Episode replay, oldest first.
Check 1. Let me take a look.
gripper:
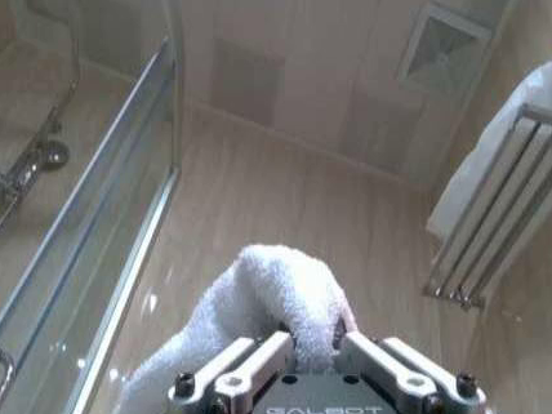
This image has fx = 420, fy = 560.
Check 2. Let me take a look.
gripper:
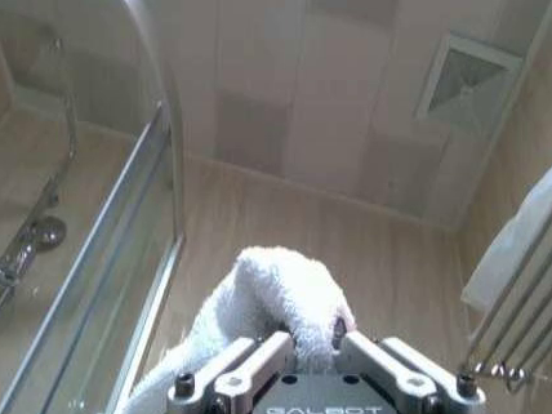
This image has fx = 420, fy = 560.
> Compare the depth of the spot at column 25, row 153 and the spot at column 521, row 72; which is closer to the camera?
the spot at column 521, row 72
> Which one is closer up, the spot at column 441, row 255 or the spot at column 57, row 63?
the spot at column 57, row 63
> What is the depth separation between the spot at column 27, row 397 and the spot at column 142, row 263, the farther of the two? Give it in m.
around 0.49 m
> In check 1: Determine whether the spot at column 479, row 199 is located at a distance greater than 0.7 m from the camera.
yes
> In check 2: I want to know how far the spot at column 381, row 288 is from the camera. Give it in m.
around 1.55 m
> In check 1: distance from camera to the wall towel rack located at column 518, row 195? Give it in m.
around 1.02 m
